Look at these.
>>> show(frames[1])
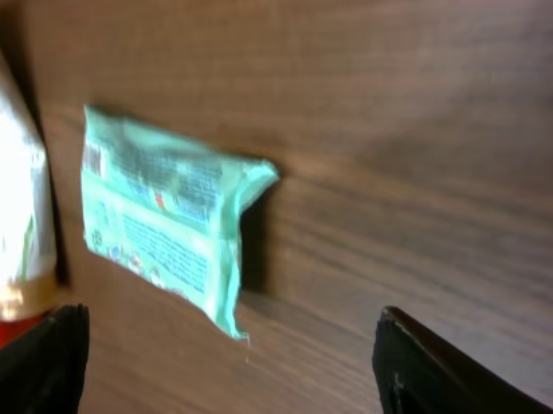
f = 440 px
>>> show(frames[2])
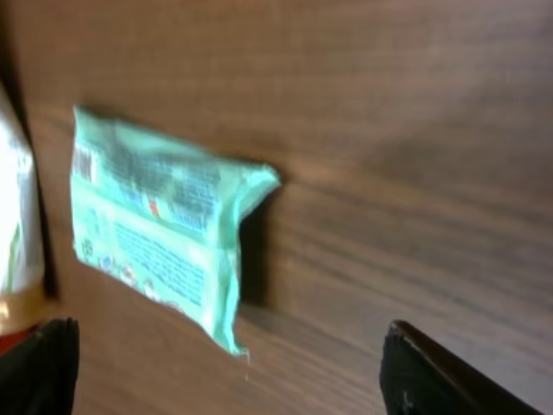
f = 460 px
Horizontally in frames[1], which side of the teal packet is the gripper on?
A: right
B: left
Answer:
A
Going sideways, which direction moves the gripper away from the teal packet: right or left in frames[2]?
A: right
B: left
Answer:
A
